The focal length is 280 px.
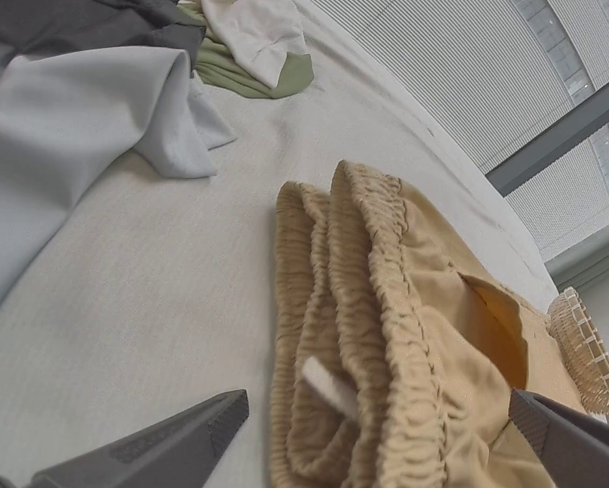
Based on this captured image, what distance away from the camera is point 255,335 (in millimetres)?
107

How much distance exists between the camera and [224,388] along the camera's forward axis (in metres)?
0.09

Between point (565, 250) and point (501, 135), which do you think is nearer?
point (501, 135)

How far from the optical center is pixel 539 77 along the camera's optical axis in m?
0.84

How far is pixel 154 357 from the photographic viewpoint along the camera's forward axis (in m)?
0.08

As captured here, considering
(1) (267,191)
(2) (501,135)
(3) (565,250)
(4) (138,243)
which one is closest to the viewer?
(4) (138,243)

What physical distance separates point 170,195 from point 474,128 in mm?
1371

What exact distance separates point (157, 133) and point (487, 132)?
1.41 meters

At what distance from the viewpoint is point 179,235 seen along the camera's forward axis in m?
0.11

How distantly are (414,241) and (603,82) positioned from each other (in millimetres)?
1651

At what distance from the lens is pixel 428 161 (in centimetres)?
40.1

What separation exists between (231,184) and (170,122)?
4.4 cm

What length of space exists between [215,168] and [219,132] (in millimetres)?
31

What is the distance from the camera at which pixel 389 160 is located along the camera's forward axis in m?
0.30

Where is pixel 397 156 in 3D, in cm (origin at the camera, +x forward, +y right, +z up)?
(32.1, 11.1, 11.0)

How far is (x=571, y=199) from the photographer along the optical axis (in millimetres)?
1040

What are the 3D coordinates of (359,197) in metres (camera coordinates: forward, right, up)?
(0.113, 0.023, 0.020)

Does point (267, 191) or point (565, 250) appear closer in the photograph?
point (267, 191)

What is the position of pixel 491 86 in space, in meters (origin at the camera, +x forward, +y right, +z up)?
(0.933, 0.775, 0.717)

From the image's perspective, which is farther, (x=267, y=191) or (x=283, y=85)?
(x=283, y=85)

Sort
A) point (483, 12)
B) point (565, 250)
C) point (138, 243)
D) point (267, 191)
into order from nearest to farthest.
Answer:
point (138, 243), point (267, 191), point (483, 12), point (565, 250)

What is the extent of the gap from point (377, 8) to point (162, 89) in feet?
3.81

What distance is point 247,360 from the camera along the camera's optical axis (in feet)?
0.33
